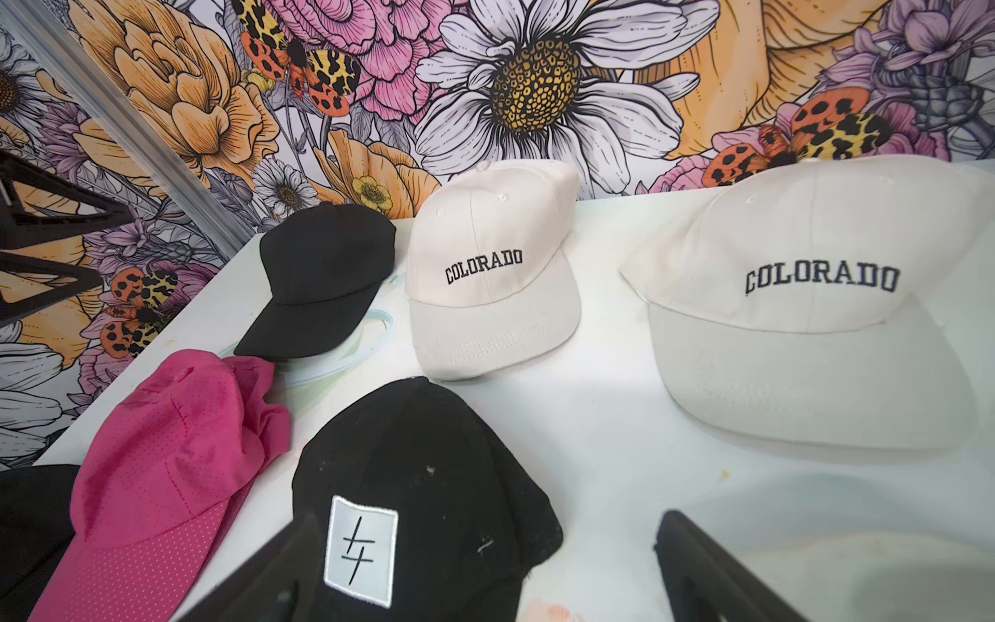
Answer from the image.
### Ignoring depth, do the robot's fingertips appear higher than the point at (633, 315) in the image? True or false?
False

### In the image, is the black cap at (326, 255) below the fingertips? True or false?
False

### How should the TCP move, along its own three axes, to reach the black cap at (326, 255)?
0.201 m to the left / 0.031 m down / 0.351 m forward

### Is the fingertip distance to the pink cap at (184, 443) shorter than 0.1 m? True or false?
False

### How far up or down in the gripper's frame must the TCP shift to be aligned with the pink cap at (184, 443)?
0.121 m down

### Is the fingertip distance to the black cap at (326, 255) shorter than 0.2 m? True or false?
False

